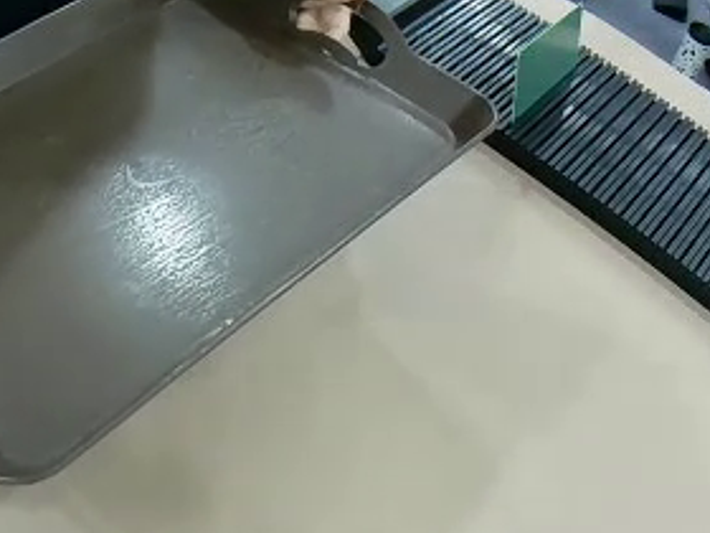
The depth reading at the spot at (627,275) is 75 cm.
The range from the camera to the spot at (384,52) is 63 cm.
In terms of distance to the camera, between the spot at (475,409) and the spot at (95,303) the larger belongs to the spot at (475,409).
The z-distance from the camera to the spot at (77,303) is 49 cm.
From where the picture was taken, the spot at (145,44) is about 63 cm away.
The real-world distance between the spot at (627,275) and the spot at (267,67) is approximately 34 cm.
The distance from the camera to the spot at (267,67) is 63 cm.
